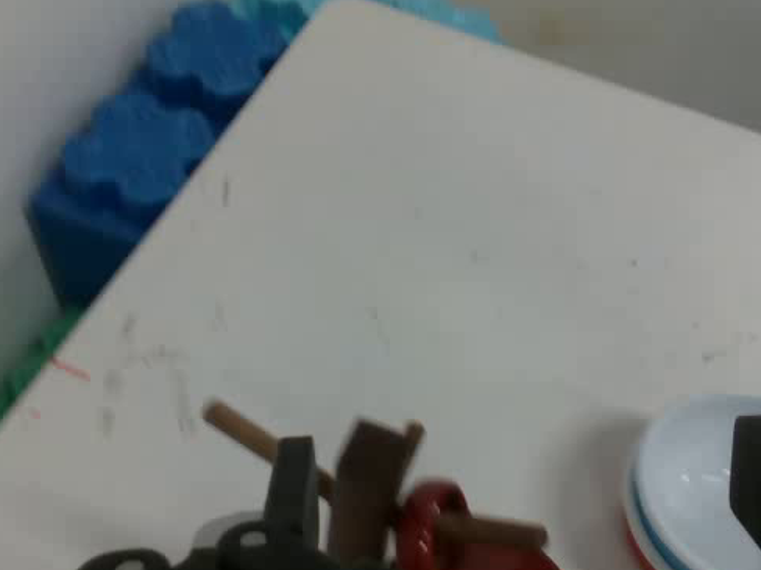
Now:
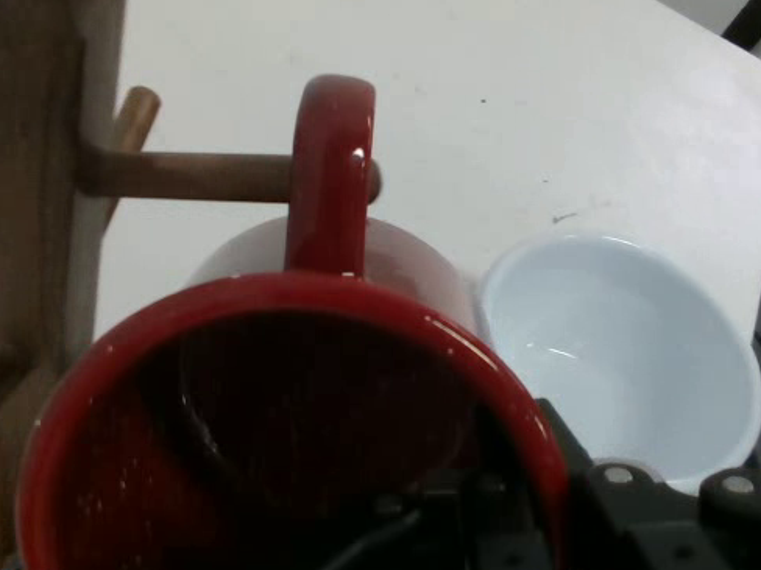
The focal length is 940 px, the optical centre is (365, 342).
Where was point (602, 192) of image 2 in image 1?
[745, 328]
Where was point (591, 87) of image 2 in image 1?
[729, 234]
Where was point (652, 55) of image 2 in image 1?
out of view
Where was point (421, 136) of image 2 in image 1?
[583, 300]
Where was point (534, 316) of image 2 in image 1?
[686, 456]
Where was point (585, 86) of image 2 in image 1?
[723, 234]
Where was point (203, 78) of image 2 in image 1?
[408, 280]
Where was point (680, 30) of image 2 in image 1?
out of view
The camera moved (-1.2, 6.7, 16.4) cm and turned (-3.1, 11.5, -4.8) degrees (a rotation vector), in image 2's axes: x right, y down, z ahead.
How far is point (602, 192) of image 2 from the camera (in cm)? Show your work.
Match in image 1: (745, 328)
Lens distortion: small
With the camera's turn undone = (745, 328) rotated by (3.1, -11.5, 4.8) degrees = (542, 302)
Shift in y = 302 - 192 = 110 px
Pixels from centre = 302 - 342 = -40 px
Depth = (focal length × move down - pixels from centre × move ahead) / shift = (940 × 6.7 - (-40) × 16.4) / 110 = (6298 - (-656)) / 110 = 6954 / 110 = 63.2 cm
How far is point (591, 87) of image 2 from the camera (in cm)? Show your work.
Match in image 1: (729, 234)
Lens distortion: small
With the camera's turn undone = (729, 234) rotated by (3.1, -11.5, 4.8) degrees = (536, 211)
Shift in y = 211 - 87 = 124 px
Pixels from centre = 211 - 342 = -131 px
Depth = (focal length × move down - pixels from centre × move ahead) / shift = (940 × 6.7 - (-131) × 16.4) / 124 = (6298 - (-2148.4)) / 124 = 8446.4 / 124 = 68.1 cm
